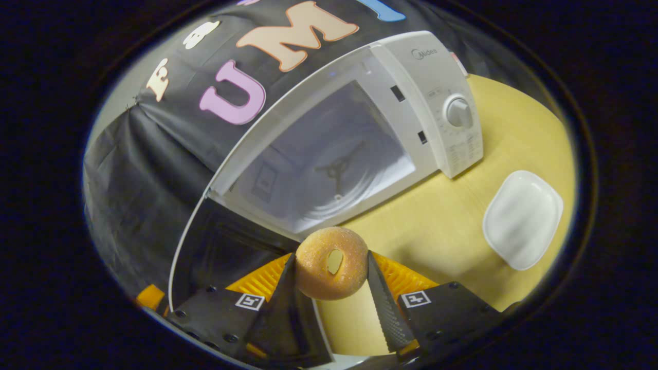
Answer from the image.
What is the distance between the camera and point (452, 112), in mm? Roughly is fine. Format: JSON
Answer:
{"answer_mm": 128}
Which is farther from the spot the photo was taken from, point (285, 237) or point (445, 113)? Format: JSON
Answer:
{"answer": "point (285, 237)"}
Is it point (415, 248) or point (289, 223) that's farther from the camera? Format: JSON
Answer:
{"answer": "point (289, 223)"}
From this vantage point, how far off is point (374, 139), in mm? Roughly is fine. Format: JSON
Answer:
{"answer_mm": 339}
